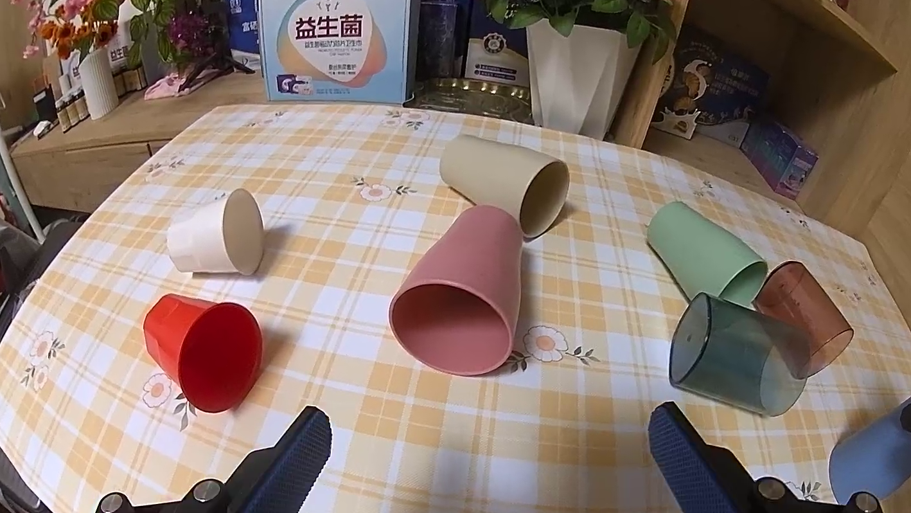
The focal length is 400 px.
Q1. how wide would u say the pink cup at (456, 305) is
In centimeters, please. Reply in plain English.
A1. 6.3 cm, roughly.

Q2. Nearer to camera: the beige cup at (520, 180), or the red cup at (202, 343)? Reply in plain English.
A2. The red cup.

Q3. How far off is the pink cup at (456, 305) from whoever took this picture? In centimeters, please. Reply in plain English.
A3. About 25.8 cm.

